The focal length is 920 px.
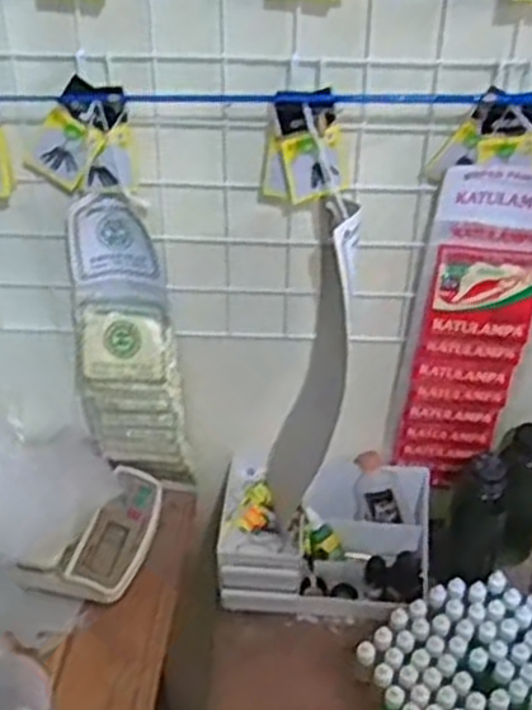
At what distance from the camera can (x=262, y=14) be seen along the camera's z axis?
28.58 inches

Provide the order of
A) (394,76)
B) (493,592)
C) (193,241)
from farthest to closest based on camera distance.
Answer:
1. (493,592)
2. (193,241)
3. (394,76)

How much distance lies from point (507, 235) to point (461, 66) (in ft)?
0.523

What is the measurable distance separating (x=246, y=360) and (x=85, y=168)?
10.38 inches

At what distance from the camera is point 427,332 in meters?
0.887

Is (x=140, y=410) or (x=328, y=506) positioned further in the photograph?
(x=328, y=506)

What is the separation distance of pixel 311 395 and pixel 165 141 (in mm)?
282

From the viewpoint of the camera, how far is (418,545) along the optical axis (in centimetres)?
103.9

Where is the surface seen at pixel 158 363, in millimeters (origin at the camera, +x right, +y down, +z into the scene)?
(-106, 9, 905)

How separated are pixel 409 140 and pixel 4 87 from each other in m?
0.340

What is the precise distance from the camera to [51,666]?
86.5 cm

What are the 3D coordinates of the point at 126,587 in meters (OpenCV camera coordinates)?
(-0.140, 0.234, 0.919)

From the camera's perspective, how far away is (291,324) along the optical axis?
92.2 centimetres

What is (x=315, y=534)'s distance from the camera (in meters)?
1.020

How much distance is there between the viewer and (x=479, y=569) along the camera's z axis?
1007mm

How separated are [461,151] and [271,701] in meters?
0.560

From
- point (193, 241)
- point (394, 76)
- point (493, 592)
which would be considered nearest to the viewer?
point (394, 76)

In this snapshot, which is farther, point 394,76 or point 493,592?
point 493,592

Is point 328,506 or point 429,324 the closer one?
point 429,324

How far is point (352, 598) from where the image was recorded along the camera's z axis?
0.999 m

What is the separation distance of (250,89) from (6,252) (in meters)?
0.281

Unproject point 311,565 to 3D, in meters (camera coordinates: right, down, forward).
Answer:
(0.051, 0.233, 1.015)

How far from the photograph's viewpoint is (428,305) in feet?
2.846
